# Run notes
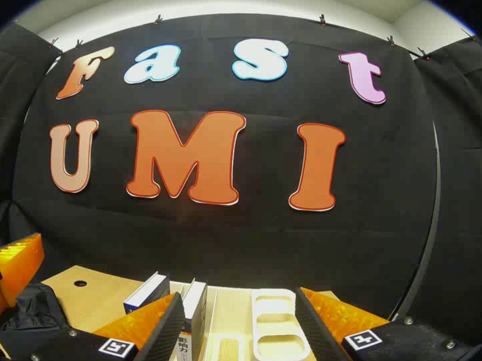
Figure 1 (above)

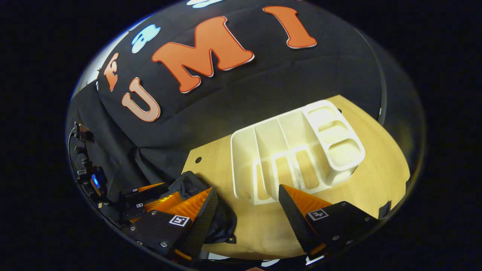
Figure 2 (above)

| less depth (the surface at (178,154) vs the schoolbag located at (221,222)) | The schoolbag located at (221,222) |
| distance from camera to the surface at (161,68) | 341 millimeters |
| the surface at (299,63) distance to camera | 360 millimeters |
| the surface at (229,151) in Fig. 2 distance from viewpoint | 632 millimeters |
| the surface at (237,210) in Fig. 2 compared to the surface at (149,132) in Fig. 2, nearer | The surface at (237,210) in Fig. 2 |
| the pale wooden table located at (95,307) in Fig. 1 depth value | 420 millimeters |
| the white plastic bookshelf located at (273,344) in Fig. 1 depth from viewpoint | 256 millimeters |
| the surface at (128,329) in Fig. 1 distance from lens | 74 millimeters |
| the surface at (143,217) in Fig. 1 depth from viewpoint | 626 millimeters |
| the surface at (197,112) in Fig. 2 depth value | 579 millimeters |
